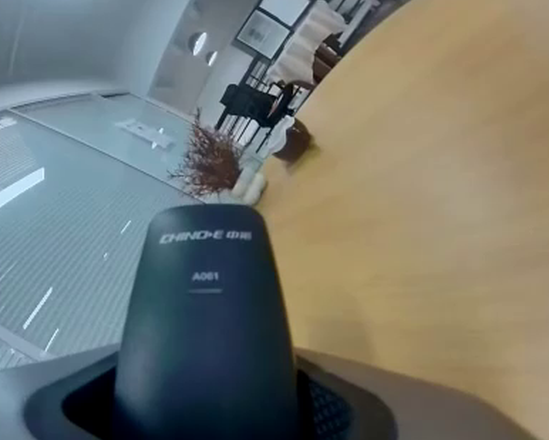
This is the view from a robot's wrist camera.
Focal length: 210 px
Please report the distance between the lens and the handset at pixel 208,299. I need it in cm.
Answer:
7.1 cm
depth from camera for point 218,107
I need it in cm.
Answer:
409.5 cm
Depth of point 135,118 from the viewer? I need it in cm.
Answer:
171.4 cm
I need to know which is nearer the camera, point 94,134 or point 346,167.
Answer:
Point 346,167
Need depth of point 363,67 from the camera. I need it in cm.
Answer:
41.6 cm
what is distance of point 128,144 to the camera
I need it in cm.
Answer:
125.8 cm
